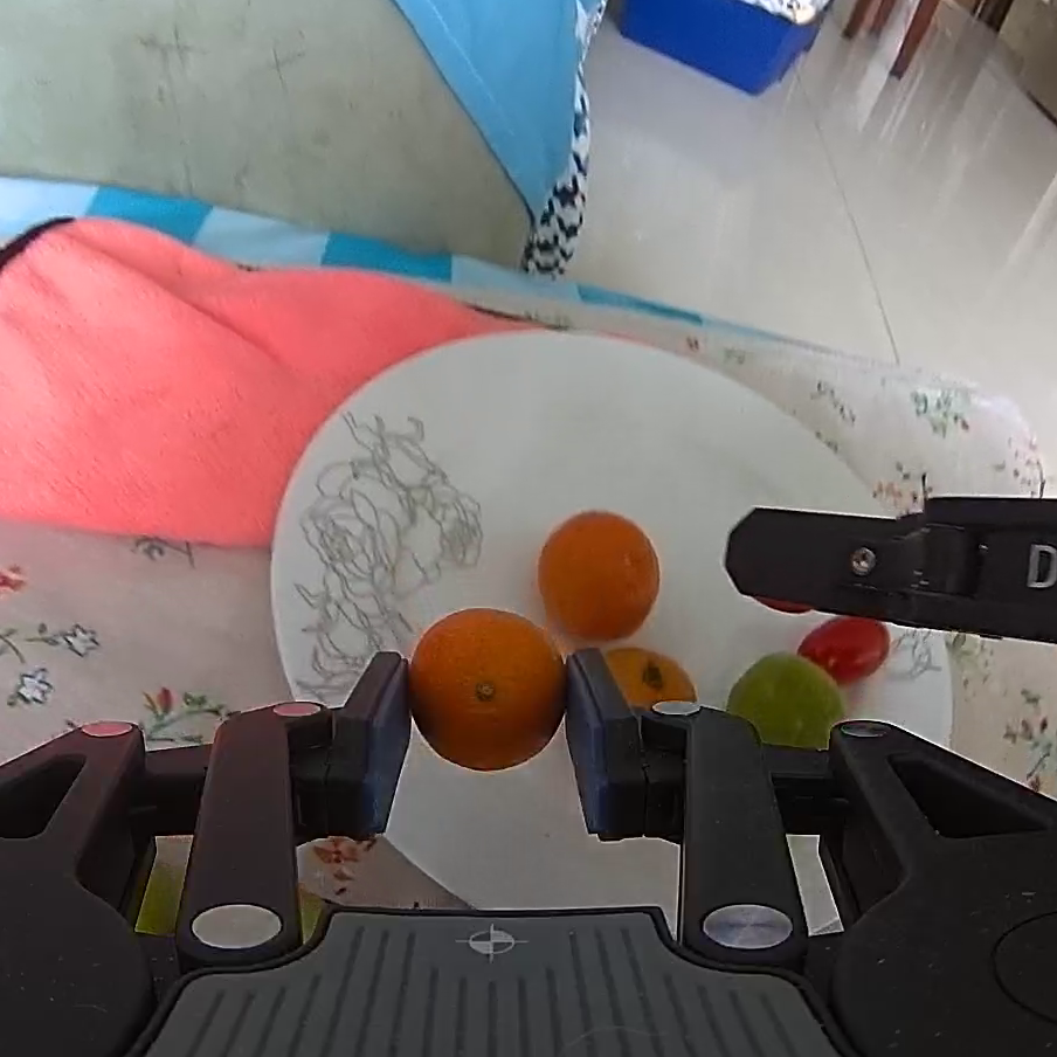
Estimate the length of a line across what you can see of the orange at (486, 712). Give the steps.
True span ≈ 2.8 cm
Edges: (486, 609), (486, 769)
Span in the image = 769 - 609 = 160 px
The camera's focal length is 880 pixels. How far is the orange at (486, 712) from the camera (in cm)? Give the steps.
Distance = focal length × true span / span in the image = 880 × 2.8 / 160 = 15.4 cm
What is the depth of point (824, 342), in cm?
100.6
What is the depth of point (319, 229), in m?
0.379
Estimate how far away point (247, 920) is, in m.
0.062
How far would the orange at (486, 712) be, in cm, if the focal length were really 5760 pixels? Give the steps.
Distance = focal length × true span / span in the image = 5760 × 2.8 / 160 = 100.8 cm
